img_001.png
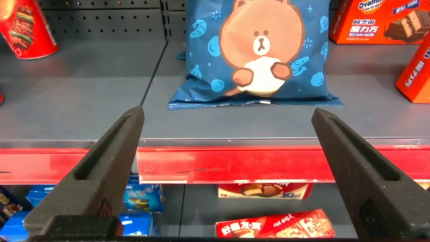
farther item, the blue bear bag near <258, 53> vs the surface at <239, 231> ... the surface at <239, 231>
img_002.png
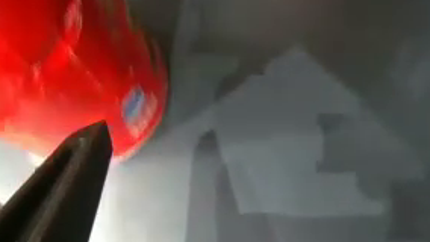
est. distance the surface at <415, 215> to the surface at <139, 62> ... 0.131 metres
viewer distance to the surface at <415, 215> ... 0.205 metres
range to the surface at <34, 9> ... 0.110 metres
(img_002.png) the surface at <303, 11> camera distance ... 0.232 metres
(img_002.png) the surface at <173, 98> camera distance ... 0.221 metres
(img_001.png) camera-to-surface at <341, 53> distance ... 0.391 metres
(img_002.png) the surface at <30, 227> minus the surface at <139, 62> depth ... -0.093 metres
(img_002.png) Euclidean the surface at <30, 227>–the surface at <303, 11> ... 0.174 metres
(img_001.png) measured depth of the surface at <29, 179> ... 0.240 metres
